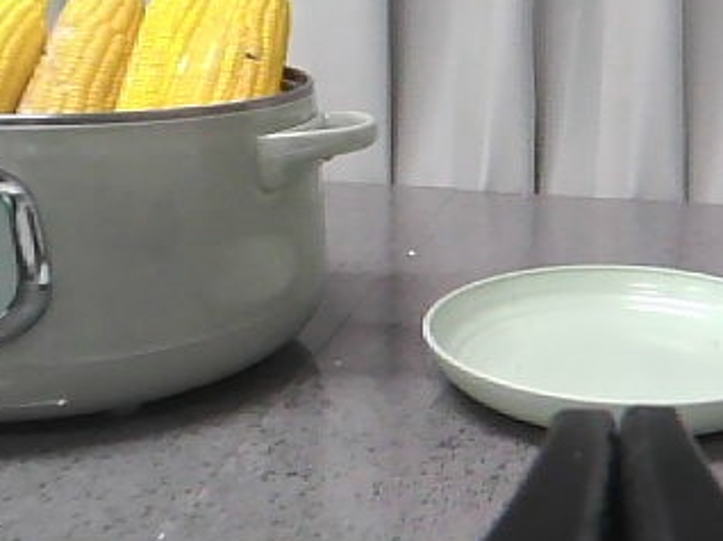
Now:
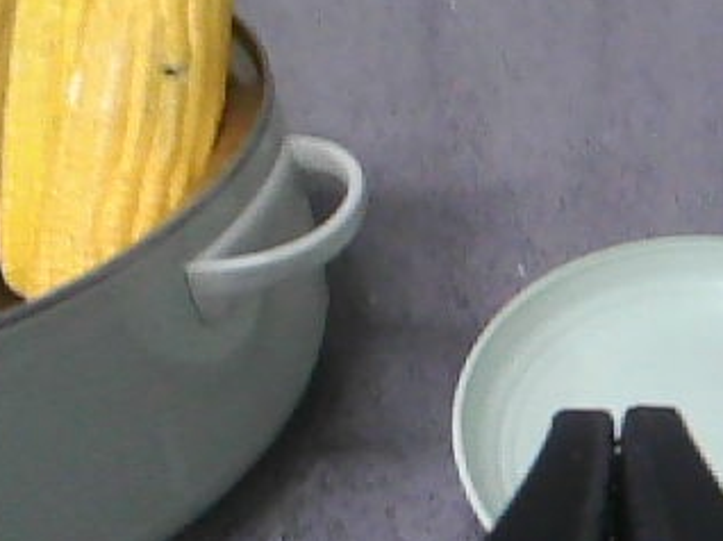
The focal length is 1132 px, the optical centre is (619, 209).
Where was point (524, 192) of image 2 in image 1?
[473, 273]
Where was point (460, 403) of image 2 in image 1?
[429, 319]
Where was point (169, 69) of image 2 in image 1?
[249, 54]
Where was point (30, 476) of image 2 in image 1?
[134, 250]
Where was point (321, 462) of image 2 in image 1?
[315, 375]
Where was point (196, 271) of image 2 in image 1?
[264, 139]
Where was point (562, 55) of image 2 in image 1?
[503, 222]
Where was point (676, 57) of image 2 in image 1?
[593, 225]
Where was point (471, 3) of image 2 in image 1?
[429, 199]
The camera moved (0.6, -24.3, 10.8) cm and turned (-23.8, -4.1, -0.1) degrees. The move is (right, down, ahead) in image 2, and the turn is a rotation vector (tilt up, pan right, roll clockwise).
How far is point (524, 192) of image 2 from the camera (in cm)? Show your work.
In image 1: (473, 273)
Lens distortion: small
With the camera's turn undone = (473, 273) rotated by (23.8, 4.1, 0.1) degrees = (549, -215)
Shift in y = -215 - 192 = -407 px
Pixels from centre = -215 - 209 = -424 px
Depth = (focal length × move down - pixels from centre × move ahead) / shift = (1132 × (-24.3) - (-424) × 10.8) / (-407) = (-27507.6 - (-4579.2)) / (-407) = -22928.4 / (-407) = 56.3 cm
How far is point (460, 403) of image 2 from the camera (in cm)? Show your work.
In image 1: (429, 319)
Lens distortion: small
With the camera's turn undone = (429, 319) rotated by (23.8, 4.1, 0.1) degrees = (506, -163)
Shift in y = -163 - 403 = -566 px
Pixels from centre = -163 - 209 = -372 px
Depth = (focal length × move down - pixels from centre × move ahead) / shift = (1132 × (-24.3) - (-372) × 10.8) / (-566) = (-27507.6 - (-4017.6)) / (-566) = -23490 / (-566) = 41.5 cm
